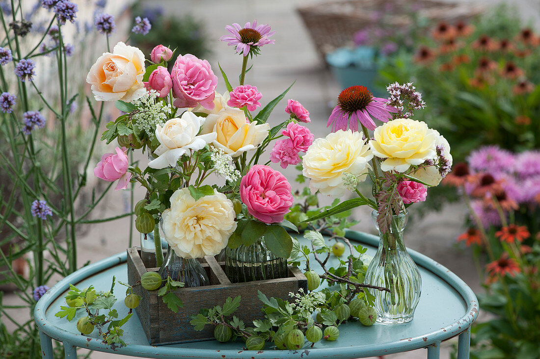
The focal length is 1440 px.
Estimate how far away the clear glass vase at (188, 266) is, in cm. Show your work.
Endpoints: (162, 264), (210, 284)
True span: about 6.3 cm
Span in pixels = sqrt((210 - 162)^2 + (284 - 264)^2) = 52 px
Distance = focal length * true span / span in pixels = 1440 * 6.3 / 52 = 174.5 cm
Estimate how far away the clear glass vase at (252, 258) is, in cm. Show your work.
Endpoints: (224, 267), (286, 260)
True span: about 7.7 cm
Span in pixels = sqrt((286 - 224)^2 + (267 - 260)^2) = 62 px
Distance = focal length * true span / span in pixels = 1440 * 7.7 / 62 = 178.8 cm
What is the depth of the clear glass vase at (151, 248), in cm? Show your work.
Endpoints: (152, 230), (154, 267)
True span: about 4.8 cm
Span in pixels = sqrt((154 - 152)^2 + (267 - 230)^2) = 37 px
Distance = focal length * true span / span in pixels = 1440 * 4.8 / 37 = 186.8 cm
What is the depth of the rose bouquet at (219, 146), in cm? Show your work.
Endpoints: (238, 24), (238, 268)
True span: about 29.0 cm
Span in pixels = 268 - 24 = 244 px
Distance = focal length * true span / span in pixels = 1440 * 29.0 / 244 = 171.1 cm
